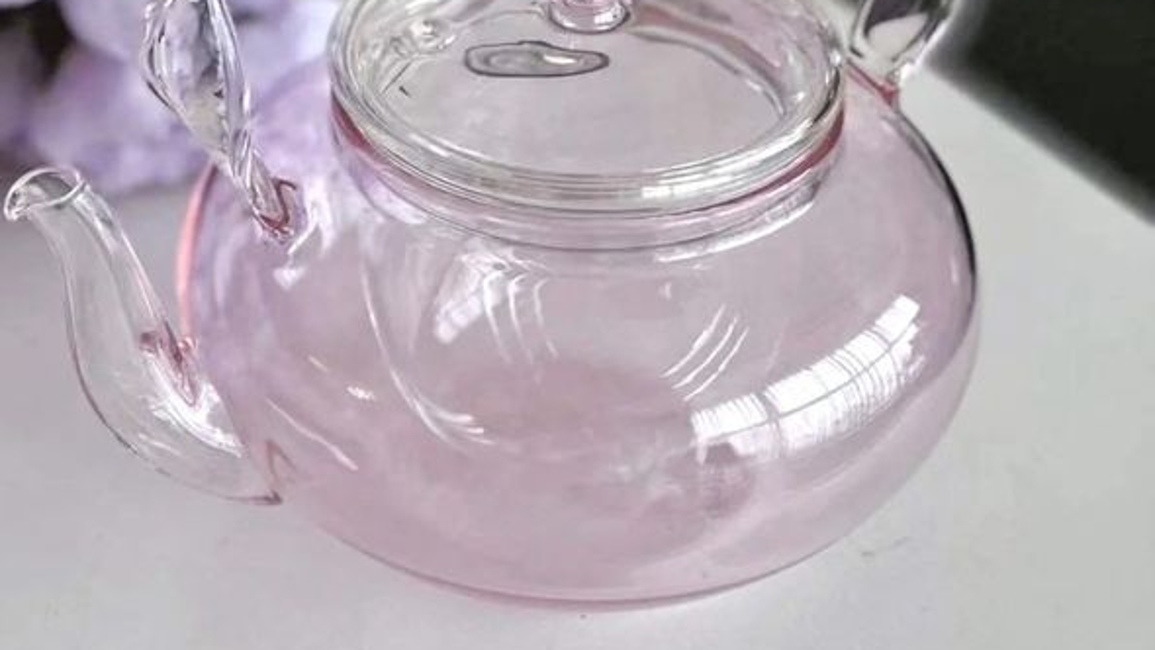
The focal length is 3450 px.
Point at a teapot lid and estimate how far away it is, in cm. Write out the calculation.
Location: (586, 65)
Edges: (331, 42), (840, 81)
Apparent span = √((840 - 331)² + (81 - 42)²) = 510 px
Actual span ≈ 9.2 cm
Distance = focal length × actual span / apparent span = 3450 × 9.2 / 510 = 62.2 cm
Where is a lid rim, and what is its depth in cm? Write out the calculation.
Location: (570, 185)
Edges: (331, 83), (836, 126)
Apparent span = √((836 - 331)² + (126 - 83)²) = 507 px
Actual span ≈ 8.9 cm
Distance = focal length × actual span / apparent span = 3450 × 8.9 / 507 = 60.6 cm
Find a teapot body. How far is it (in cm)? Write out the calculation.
Location: (586, 363)
Edges: (204, 363), (968, 363)
Apparent span = 968 - 204 = 764 px
Actual span ≈ 13.5 cm
Distance = focal length × actual span / apparent span = 3450 × 13.5 / 764 = 61.0 cm
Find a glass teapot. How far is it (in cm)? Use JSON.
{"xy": [556, 159], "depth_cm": 60.5}
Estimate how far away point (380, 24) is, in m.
0.634
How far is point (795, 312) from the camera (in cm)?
61.0
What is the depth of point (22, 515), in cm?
67.9
